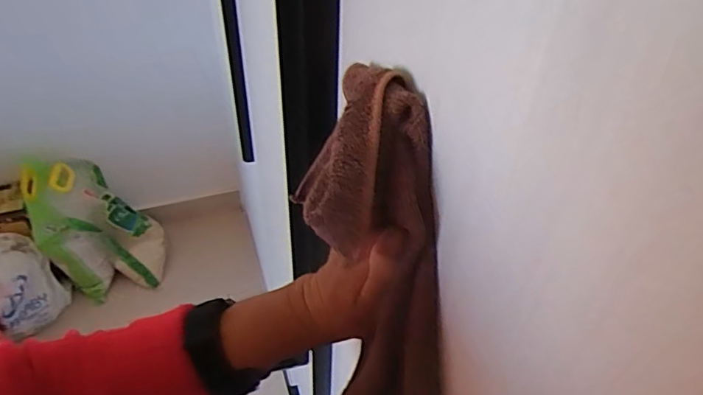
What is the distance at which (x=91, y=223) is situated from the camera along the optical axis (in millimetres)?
1567

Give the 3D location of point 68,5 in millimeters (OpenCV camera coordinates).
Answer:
(-427, -290, 833)

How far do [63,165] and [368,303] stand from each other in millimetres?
1534

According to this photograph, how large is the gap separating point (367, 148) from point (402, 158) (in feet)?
0.061

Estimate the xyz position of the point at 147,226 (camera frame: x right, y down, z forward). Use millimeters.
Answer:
(-632, 90, 1705)

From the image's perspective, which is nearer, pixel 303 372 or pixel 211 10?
pixel 211 10

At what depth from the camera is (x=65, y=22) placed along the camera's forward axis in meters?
0.876

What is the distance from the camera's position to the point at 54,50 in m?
0.947

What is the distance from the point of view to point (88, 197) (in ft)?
5.241

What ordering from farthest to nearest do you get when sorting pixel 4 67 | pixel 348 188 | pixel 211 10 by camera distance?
pixel 4 67 > pixel 211 10 > pixel 348 188

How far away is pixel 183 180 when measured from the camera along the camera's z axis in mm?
1824

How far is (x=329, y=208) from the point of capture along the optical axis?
240 mm

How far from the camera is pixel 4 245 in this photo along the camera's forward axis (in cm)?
154.1

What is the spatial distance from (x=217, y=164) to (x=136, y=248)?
0.359 m

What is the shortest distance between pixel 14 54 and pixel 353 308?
94.1 centimetres

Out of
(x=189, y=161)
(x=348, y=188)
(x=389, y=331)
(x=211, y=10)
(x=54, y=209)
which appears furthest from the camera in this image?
(x=189, y=161)

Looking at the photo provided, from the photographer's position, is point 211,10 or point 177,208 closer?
point 211,10

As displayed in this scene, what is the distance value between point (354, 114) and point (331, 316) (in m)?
0.142

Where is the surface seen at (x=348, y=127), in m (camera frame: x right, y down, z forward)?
(-0.001, -0.031, 0.247)

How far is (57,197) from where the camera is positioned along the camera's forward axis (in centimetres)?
154.6

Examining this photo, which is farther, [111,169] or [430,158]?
[111,169]

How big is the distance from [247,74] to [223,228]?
0.877m

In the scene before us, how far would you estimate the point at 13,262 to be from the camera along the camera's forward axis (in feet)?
5.090
